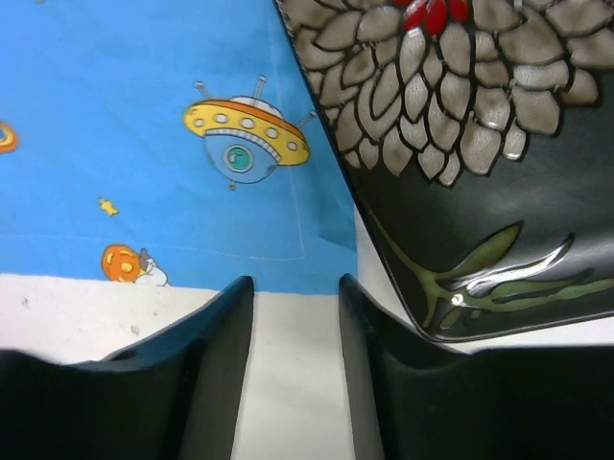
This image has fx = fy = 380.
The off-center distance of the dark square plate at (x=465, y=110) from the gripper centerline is 0.067 m to the right.
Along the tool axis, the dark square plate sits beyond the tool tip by 0.050 m.
